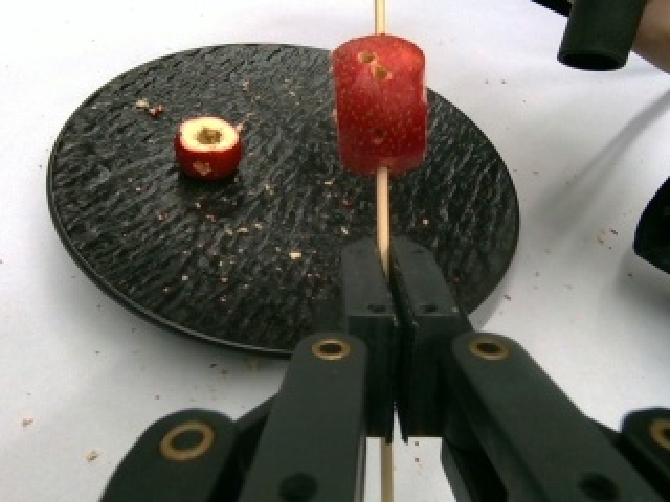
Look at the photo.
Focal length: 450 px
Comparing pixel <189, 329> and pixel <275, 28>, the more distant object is pixel <275, 28>.
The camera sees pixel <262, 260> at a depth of 18 cm.
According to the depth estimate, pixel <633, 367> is 19 cm from the camera.
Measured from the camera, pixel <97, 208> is 18 cm away.
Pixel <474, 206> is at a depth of 22 cm.
